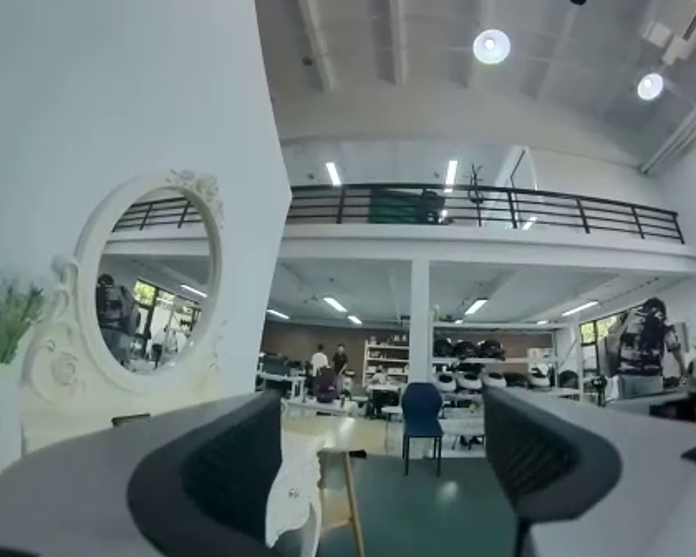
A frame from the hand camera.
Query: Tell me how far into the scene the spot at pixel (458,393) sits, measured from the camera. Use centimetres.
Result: 271.1 centimetres
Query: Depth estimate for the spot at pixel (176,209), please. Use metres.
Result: 0.775 metres
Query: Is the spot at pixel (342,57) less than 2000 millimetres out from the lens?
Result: no
